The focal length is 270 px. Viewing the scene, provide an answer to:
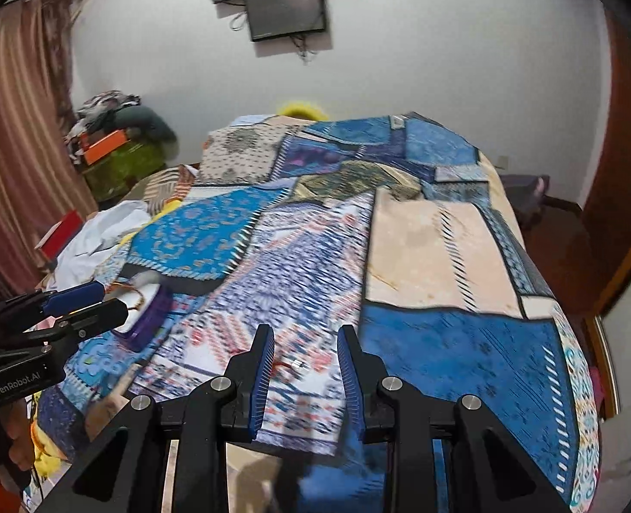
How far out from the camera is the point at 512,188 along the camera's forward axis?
1142 mm

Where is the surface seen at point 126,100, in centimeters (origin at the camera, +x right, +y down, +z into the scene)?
(-118.8, -102.6, 116.2)

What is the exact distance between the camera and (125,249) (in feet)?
1.226

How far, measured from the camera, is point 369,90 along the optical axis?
3.974ft

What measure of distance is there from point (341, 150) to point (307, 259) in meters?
0.518

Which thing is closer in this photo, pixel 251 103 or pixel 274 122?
pixel 274 122

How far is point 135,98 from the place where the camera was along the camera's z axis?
1.227m

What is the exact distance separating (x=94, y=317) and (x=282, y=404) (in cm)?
13.4

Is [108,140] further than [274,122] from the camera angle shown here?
Yes

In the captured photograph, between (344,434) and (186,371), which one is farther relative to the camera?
(186,371)

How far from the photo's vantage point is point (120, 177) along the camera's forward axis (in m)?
1.239

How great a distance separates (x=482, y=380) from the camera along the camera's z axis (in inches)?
6.02

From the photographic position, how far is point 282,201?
46.3cm

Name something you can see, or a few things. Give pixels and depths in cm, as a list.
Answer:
- purple wall [151, 317]: 24.8 cm

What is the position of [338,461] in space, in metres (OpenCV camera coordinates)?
(0.014, 0.110, 0.113)

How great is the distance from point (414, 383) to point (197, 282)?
270mm

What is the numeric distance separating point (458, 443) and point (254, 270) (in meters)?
0.224

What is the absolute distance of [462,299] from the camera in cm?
21.9
